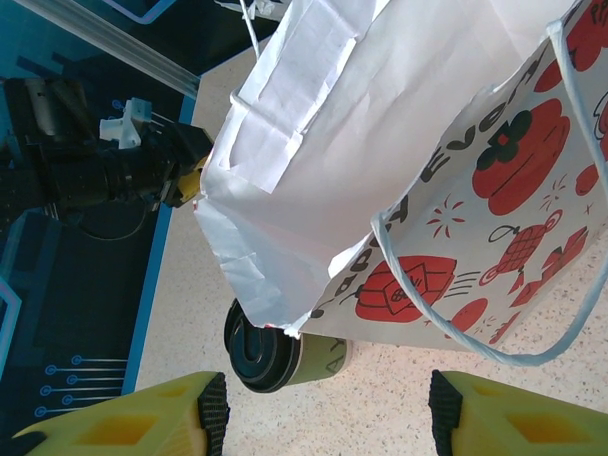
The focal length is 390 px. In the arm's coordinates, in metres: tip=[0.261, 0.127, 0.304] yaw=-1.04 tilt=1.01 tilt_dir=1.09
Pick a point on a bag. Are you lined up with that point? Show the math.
Bag: pixel (332, 139)
Going straight down, the gripper lands at: (567, 382)
Gap right in the picture ~ -0.076 m
Gap up in the picture ~ 0.156 m
Picture right, in the arm's axes = (cos(yaw), sin(yaw)) = (cos(-1.04), sin(-1.04)) = (0.506, -0.862)
Picture up, in the arm's axes = (-sin(yaw), cos(yaw)) = (0.862, 0.506)
Move = gap right * picture right + gap up * picture up = -0.076 * (0.506, -0.862) + 0.156 * (0.862, 0.506) = (0.096, 0.144) m
New position = tip + move = (0.261, 0.127) + (0.096, 0.144) = (0.357, 0.271) m
Distance to move = sqrt(0.096**2 + 0.144**2) = 0.173 m
Lined up (within 0.02 m)? 0.173 >= 0.02, so no
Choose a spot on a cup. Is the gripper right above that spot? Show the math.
Cup: pixel (272, 360)
Going straight down, the gripper lands at: (567, 382)
Gap right in the picture ~ -0.210 m
Gap up in the picture ~ 0.021 m
Picture right, in the arm's axes = (cos(yaw), sin(yaw)) = (cos(-1.04), sin(-1.04)) = (0.506, -0.862)
Picture up, in the arm's axes = (-sin(yaw), cos(yaw)) = (0.862, 0.506)
Move = gap right * picture right + gap up * picture up = -0.210 * (0.506, -0.862) + 0.021 * (0.862, 0.506) = (-0.088, 0.192) m
New position = tip + move = (0.261, 0.127) + (-0.088, 0.192) = (0.173, 0.319) m
Distance to move = sqrt((-0.088)**2 + 0.192**2) = 0.211 m
Lined up (within 0.02 m)? 0.211 >= 0.02, so no
